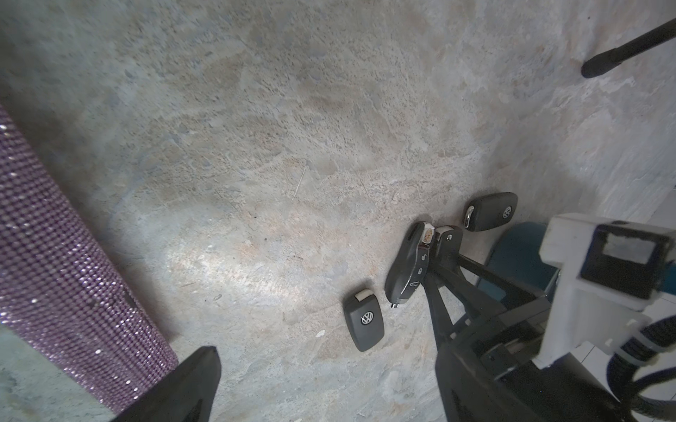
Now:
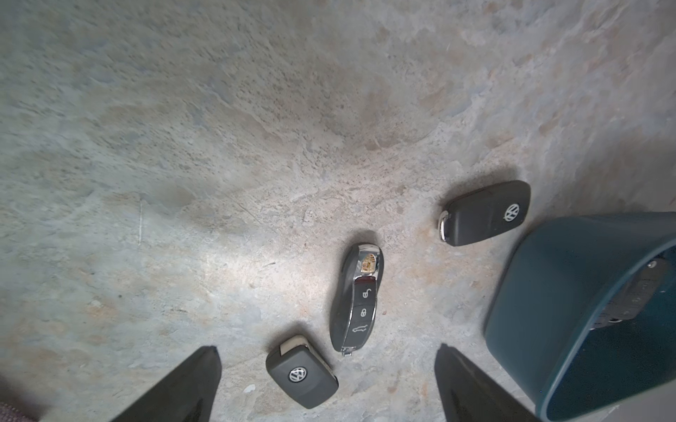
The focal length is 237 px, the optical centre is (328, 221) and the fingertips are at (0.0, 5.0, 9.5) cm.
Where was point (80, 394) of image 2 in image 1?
[204, 324]
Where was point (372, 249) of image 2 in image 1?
[430, 226]
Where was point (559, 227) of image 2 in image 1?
[526, 227]
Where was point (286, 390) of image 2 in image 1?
[353, 332]
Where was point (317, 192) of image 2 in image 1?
[405, 180]
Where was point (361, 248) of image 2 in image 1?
[425, 224]
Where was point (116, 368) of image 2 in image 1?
[239, 303]
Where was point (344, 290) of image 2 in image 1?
[408, 254]
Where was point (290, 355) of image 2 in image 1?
[366, 301]
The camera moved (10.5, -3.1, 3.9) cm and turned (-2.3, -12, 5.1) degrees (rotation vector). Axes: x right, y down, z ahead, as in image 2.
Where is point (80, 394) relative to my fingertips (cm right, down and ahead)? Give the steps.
In image 1: (204, 324)
Lens distortion: small
Corrected for the turn = (204, 324) rotated by (2.3, 12, -5.1) degrees = (271, 313)
Disparity in x = 271 - 80 = 191 px
Pixels from centre = 271 - 328 = -57 px
Depth = (focal length · move right - pixels from centre · move ahead) / disparity = (237 · 10.5 - (-57) · 3.9) / 191 = (2488.5 - (-222.3)) / 191 = 2710.8 / 191 = 14.2 cm
Right of the camera ≈ -15.0 cm
Down from the camera ≈ 9.8 cm
Offset = (right, down, depth) - fingertips = (-15.0, 9.8, 14.2) - (0.0, 5.0, 9.5) = (-15.0, 4.8, 4.7) cm
If I closed now, would that point be between the fingertips? no
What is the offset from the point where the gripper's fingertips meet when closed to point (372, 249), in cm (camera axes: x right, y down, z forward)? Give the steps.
In image 1: (430, 226)
Lens distortion: small
Corrected for the turn = (430, 226) rotated by (2.3, 12, -5.1) degrees = (495, 204)
Disparity in x = 495 - 372 = 123 px
Pixels from centre = 495 - 328 = 167 px
Depth = (focal length · move right - pixels from centre · move ahead) / disparity = (237 · 10.5 - 167 · 3.9) / 123 = (2488.5 - 651.3) / 123 = 1837.2 / 123 = 14.9 cm
Right of the camera = (x - centre x) · depth / focal length = (372 - 328) · 14.9 / 237 = 2.8 cm
Down from the camera = (y - centre y) · depth / focal length = (249 - 221) · 14.9 / 237 = 1.8 cm
Offset = (right, down, depth) - fingertips = (2.8, 1.8, 14.9) - (0.0, 5.0, 9.5) = (2.8, -3.2, 5.4) cm
If I closed now, would that point be between the fingertips? no
